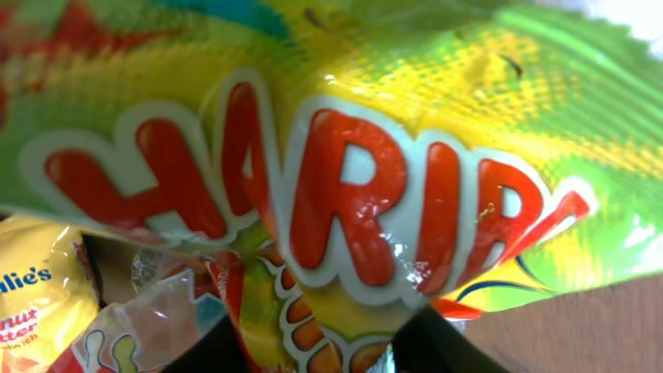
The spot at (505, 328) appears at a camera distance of 113 mm.
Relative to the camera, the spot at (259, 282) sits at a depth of 66 mm.
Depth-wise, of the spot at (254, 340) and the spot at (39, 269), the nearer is the spot at (254, 340).
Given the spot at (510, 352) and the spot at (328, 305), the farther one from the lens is the spot at (510, 352).
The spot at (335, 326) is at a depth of 59 mm.
